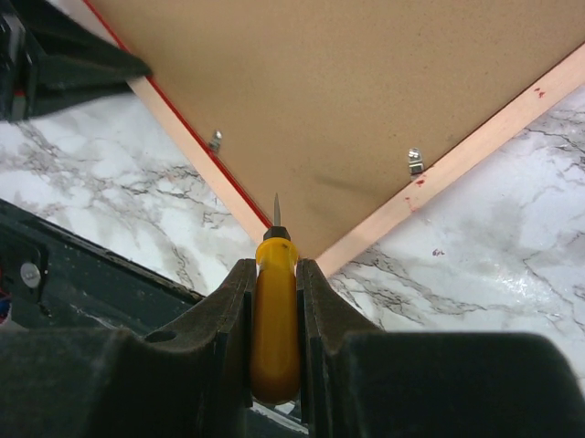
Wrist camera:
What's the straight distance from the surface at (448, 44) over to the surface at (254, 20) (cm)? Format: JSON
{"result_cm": 12.8}

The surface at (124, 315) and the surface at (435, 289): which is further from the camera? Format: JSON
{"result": "surface at (124, 315)"}

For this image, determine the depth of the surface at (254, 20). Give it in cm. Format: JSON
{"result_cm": 24.4}

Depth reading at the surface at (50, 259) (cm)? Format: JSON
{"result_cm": 38.0}

